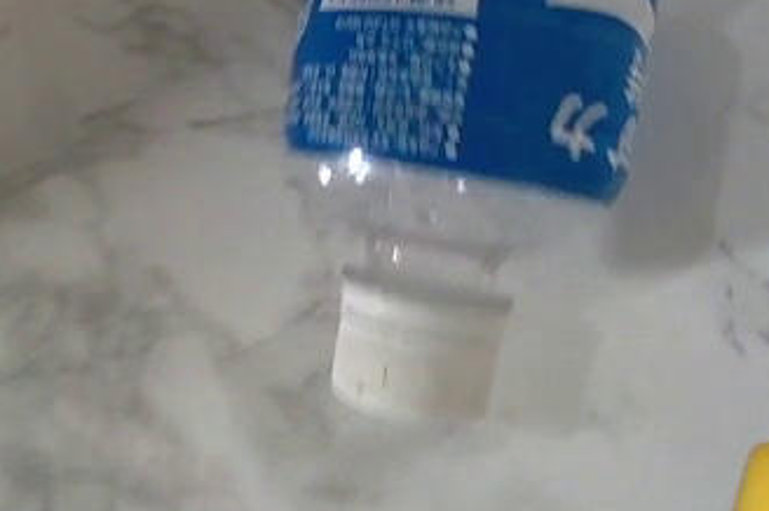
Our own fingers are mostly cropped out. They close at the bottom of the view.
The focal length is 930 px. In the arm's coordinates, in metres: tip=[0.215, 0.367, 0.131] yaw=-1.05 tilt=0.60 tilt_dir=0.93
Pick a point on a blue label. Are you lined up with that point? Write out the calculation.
Blue label: at (479, 43)
Going straight down, the gripper lands at: (398, 377)
Error right in the picture ~ 0.017 m
Error up in the picture ~ 0.055 m
Picture right, in the arm's axes = (cos(yaw), sin(yaw)) = (cos(-1.05), sin(-1.05)) = (0.498, -0.867)
Picture up, in the arm's axes = (-sin(yaw), cos(yaw)) = (0.867, 0.498)
Move = error right * picture right + error up * picture up = 0.017 * (0.498, -0.867) + 0.055 * (0.867, 0.498) = (0.056, 0.013) m
Goal = tip + move = (0.215, 0.367) + (0.056, 0.013) = (0.271, 0.380) m
Length of the move = sqrt(0.056**2 + 0.013**2) = 0.057 m
Lined up (within 0.02 m)? 0.057 >= 0.02, so no
